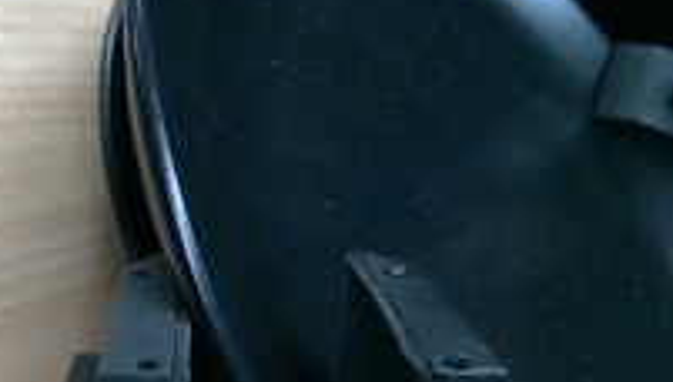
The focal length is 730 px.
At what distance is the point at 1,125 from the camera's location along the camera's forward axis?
15.1 cm

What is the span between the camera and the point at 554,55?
245 mm

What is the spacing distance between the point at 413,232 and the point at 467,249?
1.9 centimetres

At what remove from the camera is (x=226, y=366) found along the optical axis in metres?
0.09

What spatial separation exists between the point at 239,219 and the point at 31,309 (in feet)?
0.15

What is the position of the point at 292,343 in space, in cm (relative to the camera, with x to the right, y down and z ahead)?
(-0.7, 2.5, 11.8)

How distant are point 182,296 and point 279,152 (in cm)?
7.6

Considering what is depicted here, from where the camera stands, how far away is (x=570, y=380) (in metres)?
0.19

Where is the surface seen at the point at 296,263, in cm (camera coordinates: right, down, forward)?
(-0.8, 1.4, 14.0)

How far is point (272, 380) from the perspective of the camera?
10.2cm

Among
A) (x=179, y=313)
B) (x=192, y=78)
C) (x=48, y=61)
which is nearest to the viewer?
(x=179, y=313)

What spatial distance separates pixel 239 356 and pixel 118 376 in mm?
21

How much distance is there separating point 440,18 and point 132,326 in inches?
6.57

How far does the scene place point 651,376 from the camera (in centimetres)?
20.1

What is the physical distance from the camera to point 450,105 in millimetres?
216

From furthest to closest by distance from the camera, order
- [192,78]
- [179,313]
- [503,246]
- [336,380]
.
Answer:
[503,246] > [192,78] > [336,380] > [179,313]

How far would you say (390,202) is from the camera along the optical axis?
0.602ft

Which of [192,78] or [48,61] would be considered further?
[48,61]

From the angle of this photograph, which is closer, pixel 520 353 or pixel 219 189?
pixel 219 189

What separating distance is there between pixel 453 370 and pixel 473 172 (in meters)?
0.14

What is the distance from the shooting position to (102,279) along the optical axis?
0.15 metres

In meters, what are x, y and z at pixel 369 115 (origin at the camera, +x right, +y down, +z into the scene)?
(0.008, -0.019, 0.192)

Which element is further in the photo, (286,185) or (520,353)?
(520,353)
